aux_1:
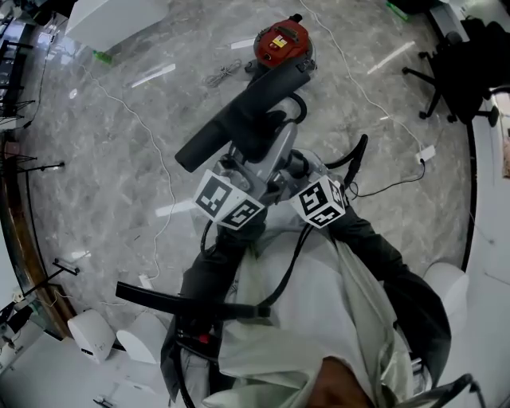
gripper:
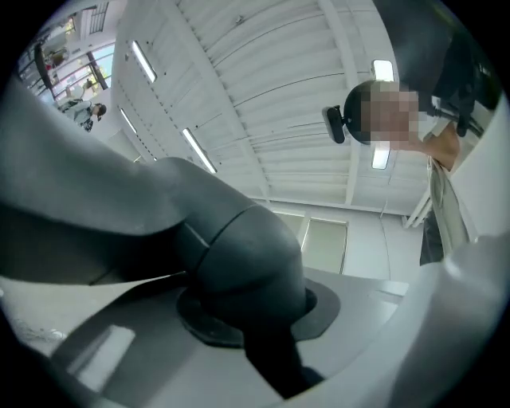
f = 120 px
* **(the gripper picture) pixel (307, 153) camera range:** 1.7 meters
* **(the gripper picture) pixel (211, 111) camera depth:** 1.8 meters
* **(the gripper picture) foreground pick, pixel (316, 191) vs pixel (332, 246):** Pixel (332, 246)
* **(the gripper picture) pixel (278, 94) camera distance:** 1.2 meters
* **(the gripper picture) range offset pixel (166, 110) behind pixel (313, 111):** 0.9 meters
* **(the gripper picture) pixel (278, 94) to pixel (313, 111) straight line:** 0.5 meters
